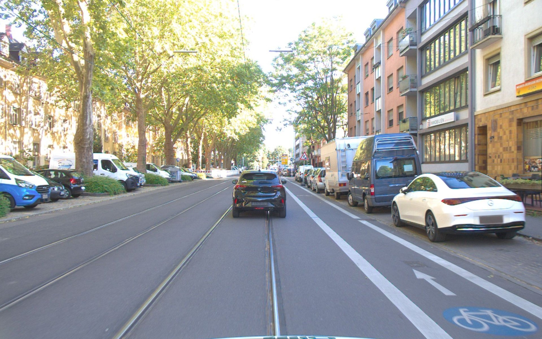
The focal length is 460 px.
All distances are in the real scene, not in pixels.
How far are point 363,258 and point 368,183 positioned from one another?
871cm

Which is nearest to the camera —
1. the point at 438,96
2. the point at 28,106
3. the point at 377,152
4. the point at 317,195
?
the point at 377,152

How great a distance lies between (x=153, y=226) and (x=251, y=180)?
3.18 m

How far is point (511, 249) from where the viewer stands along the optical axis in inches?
342

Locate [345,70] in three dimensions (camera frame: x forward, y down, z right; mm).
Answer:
(58064, -11657, 8933)

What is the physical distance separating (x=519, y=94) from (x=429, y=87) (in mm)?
11006

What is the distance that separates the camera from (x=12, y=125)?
4057 centimetres

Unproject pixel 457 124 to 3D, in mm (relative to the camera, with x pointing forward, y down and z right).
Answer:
(25365, -2254, 10147)

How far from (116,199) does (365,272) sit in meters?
20.6

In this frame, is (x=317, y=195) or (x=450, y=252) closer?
(x=450, y=252)

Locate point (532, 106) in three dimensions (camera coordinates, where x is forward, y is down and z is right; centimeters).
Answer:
(1857, -236, 1048)

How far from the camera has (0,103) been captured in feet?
128

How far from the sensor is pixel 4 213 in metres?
15.1

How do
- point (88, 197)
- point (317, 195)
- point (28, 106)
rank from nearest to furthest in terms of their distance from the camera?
point (88, 197) < point (317, 195) < point (28, 106)

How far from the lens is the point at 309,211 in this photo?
16.6 meters

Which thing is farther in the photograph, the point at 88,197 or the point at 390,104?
the point at 390,104

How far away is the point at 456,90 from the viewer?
2671 cm

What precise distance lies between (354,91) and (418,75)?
896 inches

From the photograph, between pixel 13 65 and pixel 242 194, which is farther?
pixel 13 65

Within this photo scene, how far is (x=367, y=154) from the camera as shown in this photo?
16.6 meters

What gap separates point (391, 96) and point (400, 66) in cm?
332

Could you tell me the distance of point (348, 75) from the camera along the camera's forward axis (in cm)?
5800

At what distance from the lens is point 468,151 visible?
24604 millimetres
